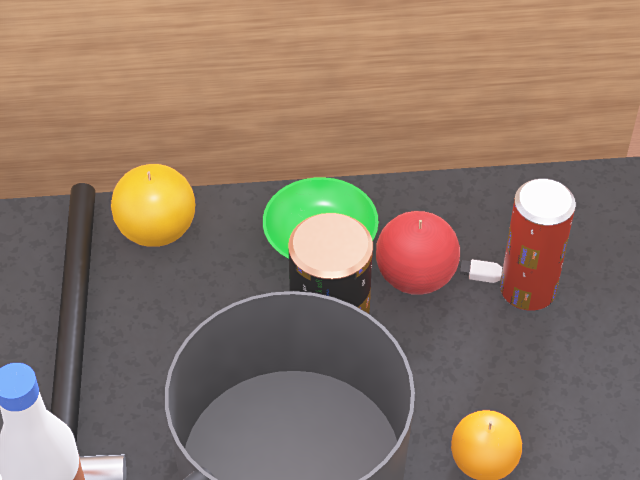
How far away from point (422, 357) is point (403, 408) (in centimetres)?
11.6

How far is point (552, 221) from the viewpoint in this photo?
119.1cm

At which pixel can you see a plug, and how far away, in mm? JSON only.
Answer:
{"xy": [481, 270], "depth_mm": 1308}

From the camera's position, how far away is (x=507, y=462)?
1.145 m

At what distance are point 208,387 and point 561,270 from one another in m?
0.365

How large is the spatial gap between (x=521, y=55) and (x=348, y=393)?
2.103ft

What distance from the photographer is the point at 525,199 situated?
1204 mm

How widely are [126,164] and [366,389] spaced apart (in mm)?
684

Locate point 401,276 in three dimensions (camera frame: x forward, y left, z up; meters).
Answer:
(1.263, -0.075, -0.034)

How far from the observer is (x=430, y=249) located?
1.254m

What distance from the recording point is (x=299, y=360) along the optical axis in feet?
4.044

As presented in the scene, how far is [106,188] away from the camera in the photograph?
1826mm

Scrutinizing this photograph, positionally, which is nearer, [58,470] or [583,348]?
[58,470]

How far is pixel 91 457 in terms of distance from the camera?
1165 mm

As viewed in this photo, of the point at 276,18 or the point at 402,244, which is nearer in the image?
the point at 402,244

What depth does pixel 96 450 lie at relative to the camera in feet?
3.929

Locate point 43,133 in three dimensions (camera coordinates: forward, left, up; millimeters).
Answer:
(1736, 349, 134)

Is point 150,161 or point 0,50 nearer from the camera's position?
point 0,50
